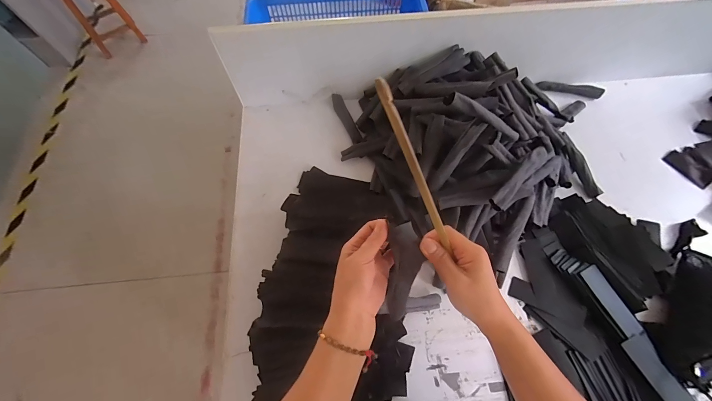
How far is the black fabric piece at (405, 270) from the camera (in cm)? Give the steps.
Edges: (406, 222), (401, 318)
Actual size ≈ 12.9 cm
Apparent size = √((406 − 401)² + (318 − 222)²) = 96 px
Focal length ≈ 300 px
Depth = focal length × actual size ÷ apparent size = 300 × 12.9 ÷ 96 = 40.3 cm
